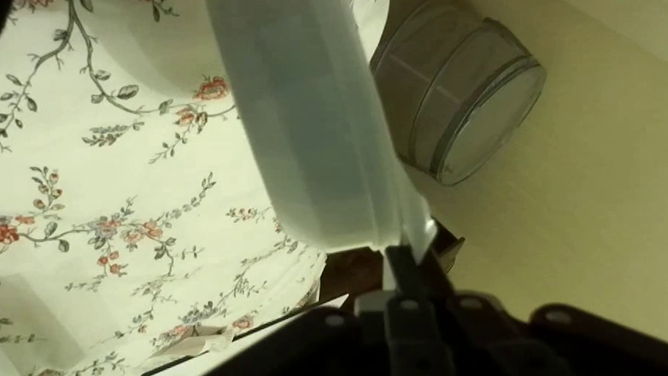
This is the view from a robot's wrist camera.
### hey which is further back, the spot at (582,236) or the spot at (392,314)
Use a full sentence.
Between the spot at (582,236) and the spot at (392,314), the object deeper in the scene is the spot at (582,236).

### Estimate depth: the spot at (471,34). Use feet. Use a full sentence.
From where the picture was taken, the spot at (471,34) is about 5.1 feet away.

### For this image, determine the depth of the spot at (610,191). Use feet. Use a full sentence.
From where the picture was taken, the spot at (610,191) is about 5.3 feet away.

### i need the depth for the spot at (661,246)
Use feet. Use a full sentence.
The depth at the spot at (661,246) is 5.2 feet.

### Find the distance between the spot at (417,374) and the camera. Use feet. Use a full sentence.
The distance from the camera to the spot at (417,374) is 0.3 feet.

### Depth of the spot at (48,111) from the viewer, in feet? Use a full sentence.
In this image, the depth of the spot at (48,111) is roughly 0.8 feet.

